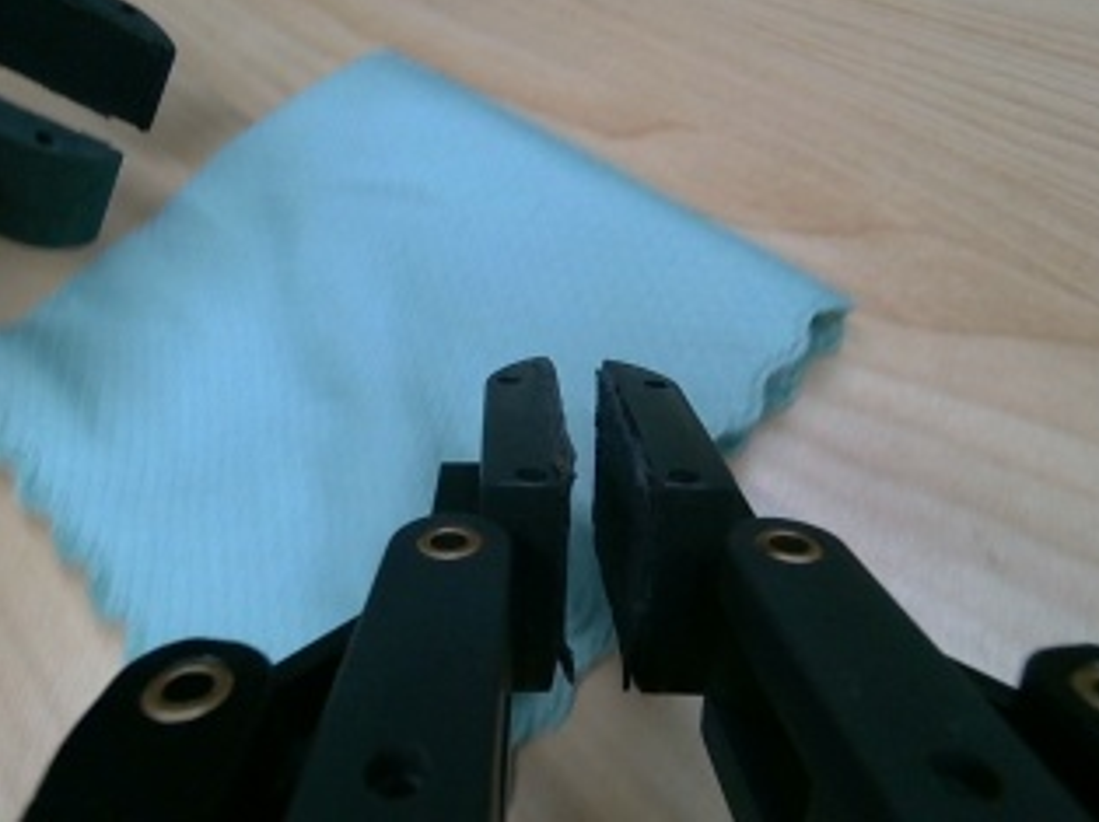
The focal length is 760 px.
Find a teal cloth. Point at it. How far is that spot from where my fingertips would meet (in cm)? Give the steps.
Where the fingertips would meet: at (573, 446), depth ~ 11.2 cm
Teal cloth: at (222, 404), depth ~ 14.2 cm
Ahead = object depth - fingertip depth = 14.2 - 11.2 = 3.0 cm
Right of the fingertips ~ -6.3 cm
Down from the fingertips ~ -0.6 cm
Straight-line distance = sqrt(ahead**2 + right**2 + down**2) = sqrt(3.0**2 + (-6.3)**2 + (-0.6)**2) = 7.0 cm
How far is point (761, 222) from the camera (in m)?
0.15
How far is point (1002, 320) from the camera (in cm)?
13.4
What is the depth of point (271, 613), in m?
0.10
